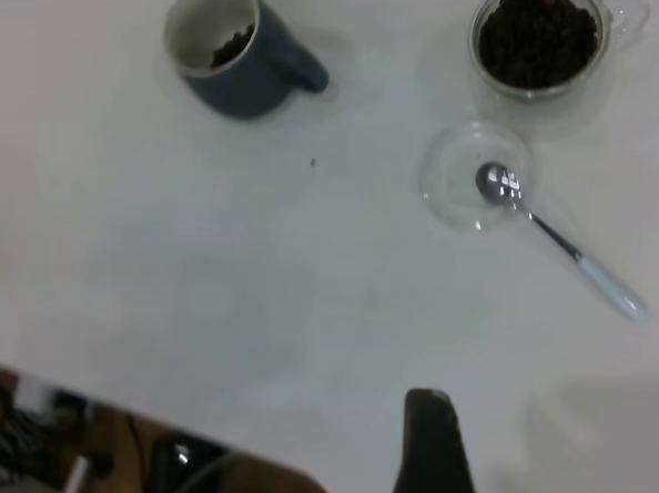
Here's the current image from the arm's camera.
Find the real distance, not the image one, between the spot at (646, 153) and the spot at (188, 236). In centimeters, please. No need to be exact. Answer in JSON.
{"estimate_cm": 36}
What distance is the spot at (376, 401) from the camera at? In centimeters, please. No need to be exact. Answer in JSON.
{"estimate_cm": 50}
Distance from camera to the spot at (7, 202): does it exceed 84 cm? Answer in JSON.
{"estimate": false}
What's the distance from my viewpoint to the spot at (304, 414)? In centimeters, please. No need to be exact. Answer in JSON.
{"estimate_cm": 51}
What is the depth value of the spot at (188, 236)? In centimeters, please. No need to be exact. Answer in JSON.
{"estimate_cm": 57}
How far is the spot at (646, 153) from me, looking through this camera? In centimeters, please. No need to be exact. Answer in JSON.
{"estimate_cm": 49}
